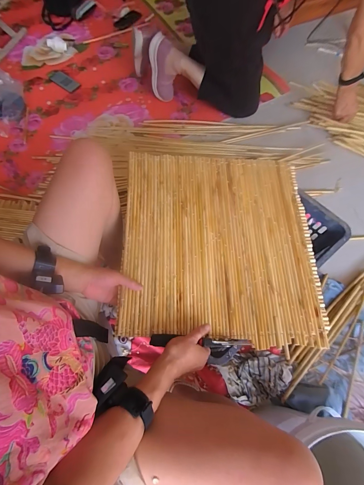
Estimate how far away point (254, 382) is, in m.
0.702
